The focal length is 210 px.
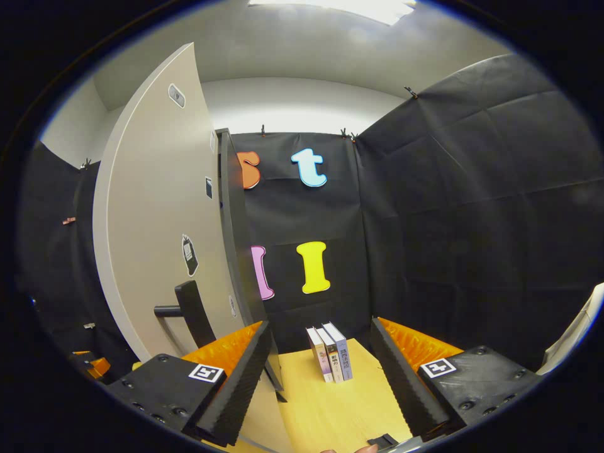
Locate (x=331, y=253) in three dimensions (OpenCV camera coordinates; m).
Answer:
(0.148, 0.154, 1.004)

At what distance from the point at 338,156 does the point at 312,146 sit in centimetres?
16.6

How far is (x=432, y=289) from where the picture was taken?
634 mm

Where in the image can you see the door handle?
[187, 308]

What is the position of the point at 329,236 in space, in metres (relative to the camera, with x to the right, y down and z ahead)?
(0.142, 0.060, 1.012)

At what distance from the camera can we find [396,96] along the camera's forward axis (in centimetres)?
155.7

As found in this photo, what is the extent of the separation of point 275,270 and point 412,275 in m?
0.627

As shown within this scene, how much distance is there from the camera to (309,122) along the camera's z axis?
3.814ft

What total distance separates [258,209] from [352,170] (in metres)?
0.586

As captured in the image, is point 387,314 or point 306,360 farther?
point 387,314

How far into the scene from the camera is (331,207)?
3.395 ft

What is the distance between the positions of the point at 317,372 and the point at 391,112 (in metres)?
1.320

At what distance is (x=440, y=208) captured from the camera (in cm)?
60.9

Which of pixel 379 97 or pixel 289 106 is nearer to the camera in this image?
pixel 289 106

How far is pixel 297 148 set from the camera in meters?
1.049

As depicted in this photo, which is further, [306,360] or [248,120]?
[248,120]

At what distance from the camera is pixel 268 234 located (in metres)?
0.949

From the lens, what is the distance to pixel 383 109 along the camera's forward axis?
1.402 metres
